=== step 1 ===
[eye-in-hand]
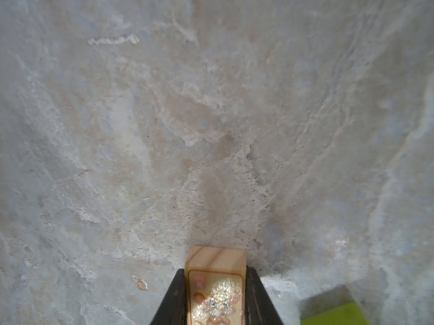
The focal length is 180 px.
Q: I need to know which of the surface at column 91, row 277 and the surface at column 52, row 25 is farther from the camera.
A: Looks like the surface at column 91, row 277.
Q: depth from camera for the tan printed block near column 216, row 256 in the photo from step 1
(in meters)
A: 0.089 meters, roughly.
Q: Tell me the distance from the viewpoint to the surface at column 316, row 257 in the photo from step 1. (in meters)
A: I'd estimate 0.087 meters.
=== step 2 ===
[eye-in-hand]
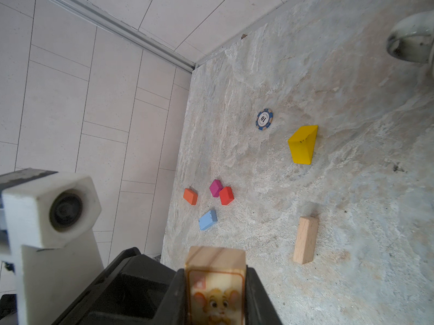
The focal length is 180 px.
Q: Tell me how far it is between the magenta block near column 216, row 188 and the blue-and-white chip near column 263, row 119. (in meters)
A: Approximately 0.184 meters.
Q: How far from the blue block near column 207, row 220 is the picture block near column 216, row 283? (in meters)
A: About 0.382 meters apart.
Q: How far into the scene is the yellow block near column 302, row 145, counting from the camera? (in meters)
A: 0.276 meters.
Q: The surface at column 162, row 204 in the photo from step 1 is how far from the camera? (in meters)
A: I'd say 0.099 meters.
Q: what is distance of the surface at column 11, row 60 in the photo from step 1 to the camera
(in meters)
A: Its depth is about 0.103 meters.
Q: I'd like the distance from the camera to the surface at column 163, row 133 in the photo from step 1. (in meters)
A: I'd say 0.092 meters.
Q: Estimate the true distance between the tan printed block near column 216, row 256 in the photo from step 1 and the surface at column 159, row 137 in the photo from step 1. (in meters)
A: It's about 0.063 meters.
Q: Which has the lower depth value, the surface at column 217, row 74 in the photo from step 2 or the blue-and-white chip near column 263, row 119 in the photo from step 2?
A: That's the blue-and-white chip near column 263, row 119 in the photo from step 2.
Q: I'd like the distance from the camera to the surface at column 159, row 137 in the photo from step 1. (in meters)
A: Its depth is about 0.093 meters.
